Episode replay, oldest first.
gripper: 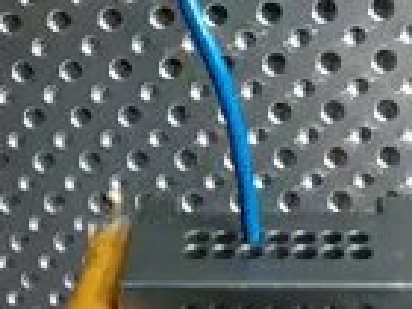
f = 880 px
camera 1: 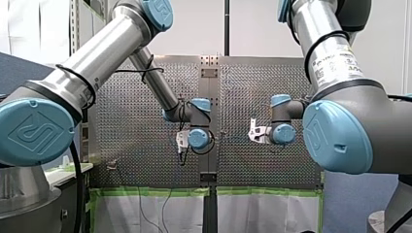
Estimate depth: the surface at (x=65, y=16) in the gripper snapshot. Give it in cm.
33.8
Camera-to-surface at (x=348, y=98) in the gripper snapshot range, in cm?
32.4
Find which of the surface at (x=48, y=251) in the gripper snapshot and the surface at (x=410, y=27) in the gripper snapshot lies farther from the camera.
surface at (x=48, y=251) in the gripper snapshot
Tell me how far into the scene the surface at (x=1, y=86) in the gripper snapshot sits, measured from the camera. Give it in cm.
35.5
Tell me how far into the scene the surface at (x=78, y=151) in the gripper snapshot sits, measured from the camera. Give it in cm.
36.1
